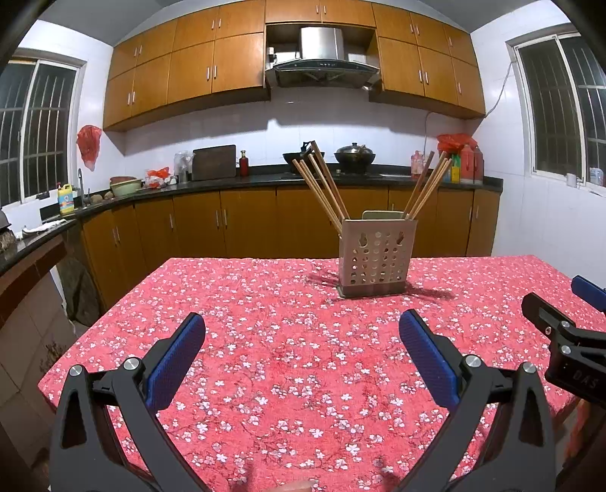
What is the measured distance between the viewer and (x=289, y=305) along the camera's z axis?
1.268 ft

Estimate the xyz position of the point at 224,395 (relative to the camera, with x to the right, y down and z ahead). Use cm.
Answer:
(-8.6, 16.5, 20.8)

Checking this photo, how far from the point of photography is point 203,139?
1841mm

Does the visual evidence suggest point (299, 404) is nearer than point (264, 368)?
Yes

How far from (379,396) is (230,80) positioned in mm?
1921

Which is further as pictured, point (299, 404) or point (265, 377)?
point (265, 377)

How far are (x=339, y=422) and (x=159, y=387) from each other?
192 mm

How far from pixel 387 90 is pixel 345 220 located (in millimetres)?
1695

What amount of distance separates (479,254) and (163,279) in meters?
2.241

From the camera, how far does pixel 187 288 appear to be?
431mm

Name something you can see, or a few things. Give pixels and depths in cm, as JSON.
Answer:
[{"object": "dark counter", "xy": [227, 183], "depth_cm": 148.6}, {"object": "red floral cloth", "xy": [284, 341], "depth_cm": 30.2}, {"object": "beige perforated utensil holder", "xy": [375, 257], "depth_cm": 38.5}]

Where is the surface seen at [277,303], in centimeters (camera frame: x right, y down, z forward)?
(-4.3, 9.9, 39.2)

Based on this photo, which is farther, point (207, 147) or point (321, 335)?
point (207, 147)

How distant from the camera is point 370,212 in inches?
16.36

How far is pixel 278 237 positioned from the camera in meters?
1.562

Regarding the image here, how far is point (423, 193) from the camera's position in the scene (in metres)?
0.342

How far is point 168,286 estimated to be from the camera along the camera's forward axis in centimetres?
43.2

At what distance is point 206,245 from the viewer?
157.0 cm
